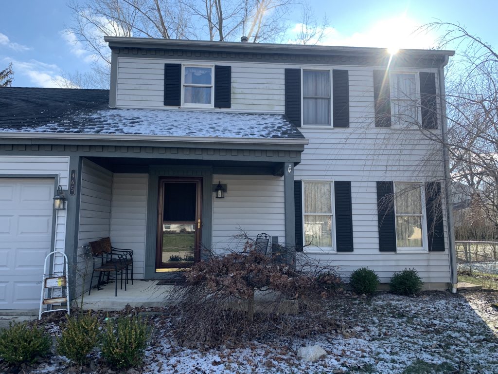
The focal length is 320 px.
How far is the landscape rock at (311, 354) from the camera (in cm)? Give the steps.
Edges: (297, 355), (326, 352)
Real size: about 35.0 cm
Size in the image = sqrt((326 - 297)^2 + (355 - 352)^2) = 29 px
Depth = focal length * real size / size in the image = 320 * 35.0 / 29 = 386.2 cm
